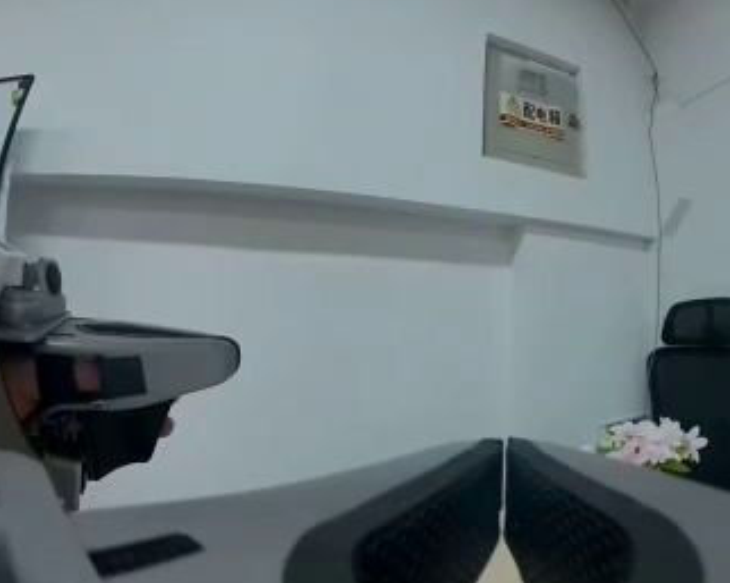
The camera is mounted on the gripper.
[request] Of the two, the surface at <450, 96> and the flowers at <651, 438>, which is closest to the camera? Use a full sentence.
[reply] Between the surface at <450, 96> and the flowers at <651, 438>, the lens is nearest to the flowers at <651, 438>.
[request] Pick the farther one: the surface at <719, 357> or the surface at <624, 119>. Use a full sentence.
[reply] Given the surface at <719, 357> and the surface at <624, 119>, the farther one from the lens is the surface at <624, 119>.
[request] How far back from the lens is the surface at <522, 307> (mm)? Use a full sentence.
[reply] Seen from the camera, the surface at <522, 307> lies at a depth of 1099 mm.
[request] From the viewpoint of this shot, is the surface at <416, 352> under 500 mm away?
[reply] no
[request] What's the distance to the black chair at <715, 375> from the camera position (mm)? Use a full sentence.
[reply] Judging by eye, the black chair at <715, 375> is 740 mm from the camera.
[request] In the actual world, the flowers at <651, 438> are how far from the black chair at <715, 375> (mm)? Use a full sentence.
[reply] The vector from the flowers at <651, 438> to the black chair at <715, 375> has a length of 768 mm.
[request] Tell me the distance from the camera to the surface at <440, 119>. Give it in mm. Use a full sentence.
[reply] The picture puts the surface at <440, 119> at a depth of 1043 mm.
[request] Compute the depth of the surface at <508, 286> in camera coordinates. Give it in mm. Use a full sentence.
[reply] The surface at <508, 286> appears at a camera distance of 1180 mm.
